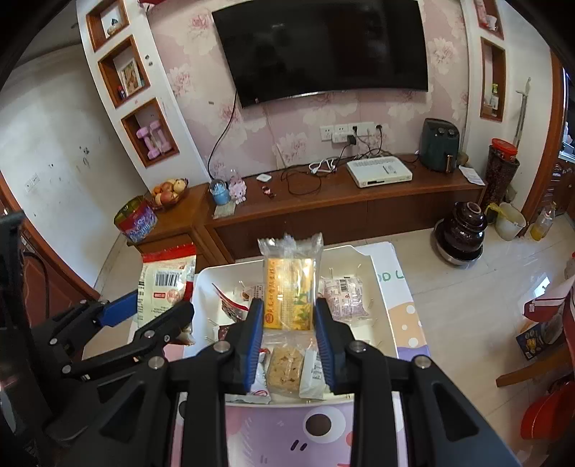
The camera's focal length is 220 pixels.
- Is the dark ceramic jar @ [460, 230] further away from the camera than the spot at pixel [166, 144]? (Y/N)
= N
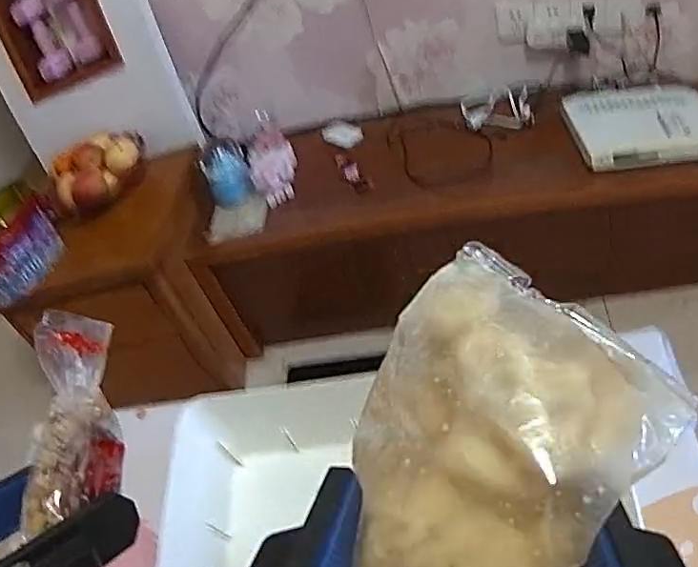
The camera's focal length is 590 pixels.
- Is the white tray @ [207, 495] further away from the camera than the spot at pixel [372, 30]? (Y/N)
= N
